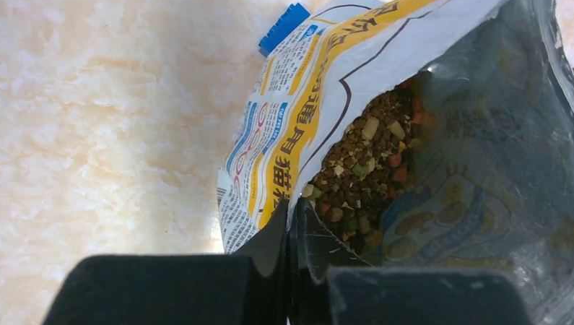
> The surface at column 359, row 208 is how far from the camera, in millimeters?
307 millimeters
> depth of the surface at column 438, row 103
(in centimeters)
26.6 centimeters
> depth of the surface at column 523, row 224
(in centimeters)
16.5 centimeters
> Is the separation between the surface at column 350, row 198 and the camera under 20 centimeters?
no
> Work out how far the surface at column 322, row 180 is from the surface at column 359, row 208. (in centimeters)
5.6 centimeters
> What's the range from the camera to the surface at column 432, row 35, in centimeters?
12.2 centimeters
